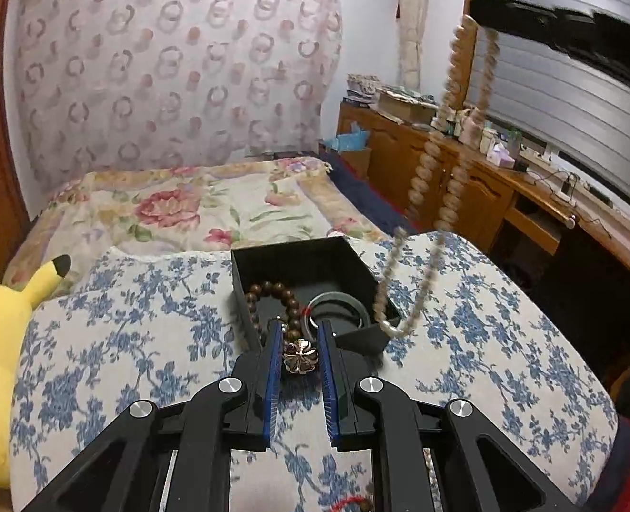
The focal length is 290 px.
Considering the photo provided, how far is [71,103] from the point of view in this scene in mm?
1181

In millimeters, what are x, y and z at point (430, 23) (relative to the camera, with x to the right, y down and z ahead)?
(882, -1714, 1537)

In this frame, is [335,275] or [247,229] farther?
[247,229]

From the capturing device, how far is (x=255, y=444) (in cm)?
6.6

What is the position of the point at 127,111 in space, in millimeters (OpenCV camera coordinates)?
(-1190, -937, 1432)

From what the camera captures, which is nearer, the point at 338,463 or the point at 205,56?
the point at 338,463

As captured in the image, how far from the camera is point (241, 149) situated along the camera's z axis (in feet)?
6.523

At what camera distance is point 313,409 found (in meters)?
0.225

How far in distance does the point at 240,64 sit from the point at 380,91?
954mm

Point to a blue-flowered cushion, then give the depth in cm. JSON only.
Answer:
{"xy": [111, 342], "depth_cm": 23.6}

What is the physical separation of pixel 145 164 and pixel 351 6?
6.308ft

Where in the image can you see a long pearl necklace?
[439, 161]

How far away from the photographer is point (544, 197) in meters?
1.022

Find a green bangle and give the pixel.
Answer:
[339,308]

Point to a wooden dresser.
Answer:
(468, 180)

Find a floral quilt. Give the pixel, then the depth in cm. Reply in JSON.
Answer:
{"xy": [187, 208], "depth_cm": 98.5}

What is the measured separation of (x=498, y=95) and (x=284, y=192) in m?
1.518

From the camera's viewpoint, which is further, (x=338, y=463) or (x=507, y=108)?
(x=507, y=108)

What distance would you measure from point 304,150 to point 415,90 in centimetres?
98.9

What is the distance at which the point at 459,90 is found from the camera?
158.8 centimetres

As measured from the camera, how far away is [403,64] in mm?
1765

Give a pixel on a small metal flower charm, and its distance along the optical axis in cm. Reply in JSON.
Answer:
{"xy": [300, 355], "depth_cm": 12.4}

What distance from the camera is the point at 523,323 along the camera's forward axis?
1.102 feet
